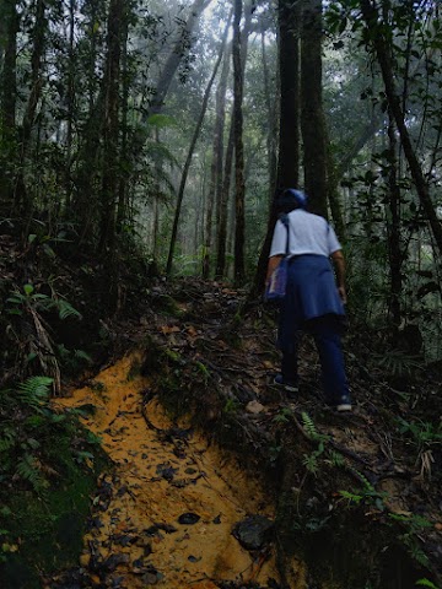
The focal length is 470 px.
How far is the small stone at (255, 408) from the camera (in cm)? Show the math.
Edges: (245, 408), (264, 408)
Actual span: about 16.8 cm
Span in the image = 264 - 245 = 19 px
Distance from the camera = focal length * actual span / span in the image = 470 * 16.8 / 19 = 415.6 cm
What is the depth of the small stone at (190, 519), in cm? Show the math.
Edges: (178, 518), (200, 518)
Actual span: about 14.9 cm
Span in the image = 200 - 178 = 22 px
Distance from the camera = focal length * actual span / span in the image = 470 * 14.9 / 22 = 318.3 cm
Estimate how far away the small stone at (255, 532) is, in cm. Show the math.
Edges: (232, 531), (271, 531)
Actual span: about 26.3 cm
Span in the image = 271 - 232 = 39 px
Distance from the camera = focal length * actual span / span in the image = 470 * 26.3 / 39 = 316.9 cm
